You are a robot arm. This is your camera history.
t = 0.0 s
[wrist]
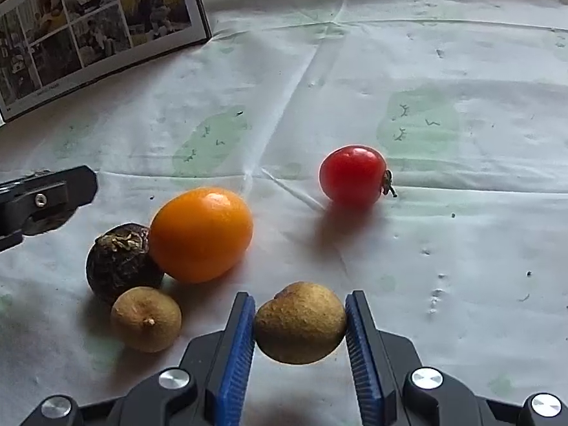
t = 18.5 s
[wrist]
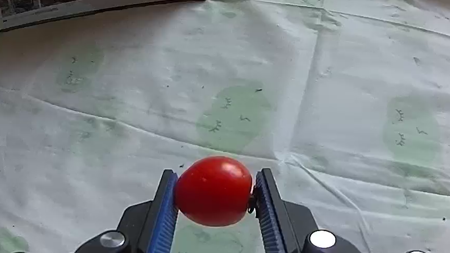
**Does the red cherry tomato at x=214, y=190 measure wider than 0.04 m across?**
No.

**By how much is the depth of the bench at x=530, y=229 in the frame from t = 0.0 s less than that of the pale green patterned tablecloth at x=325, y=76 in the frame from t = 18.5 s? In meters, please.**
0.088 m.

